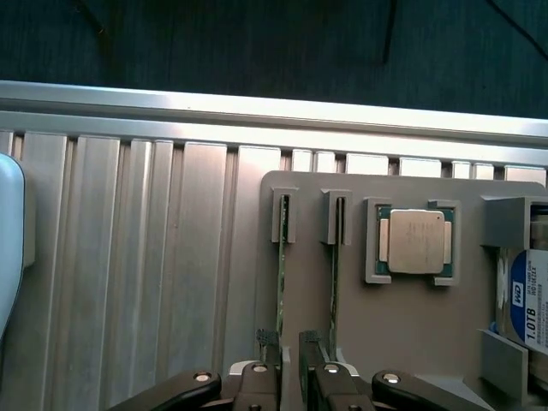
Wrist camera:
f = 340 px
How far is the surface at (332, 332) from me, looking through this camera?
9.0 inches.
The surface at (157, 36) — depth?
43.9 inches.
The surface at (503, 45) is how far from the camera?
45.5 inches.
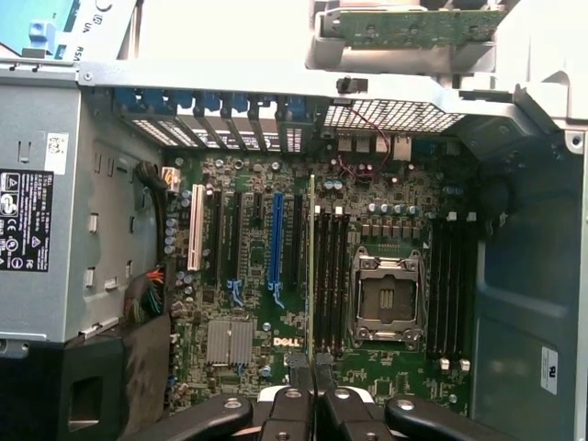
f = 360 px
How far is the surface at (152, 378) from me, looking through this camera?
12.3 inches.
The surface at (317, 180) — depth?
14.9 inches.
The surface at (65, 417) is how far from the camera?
9.0 inches.
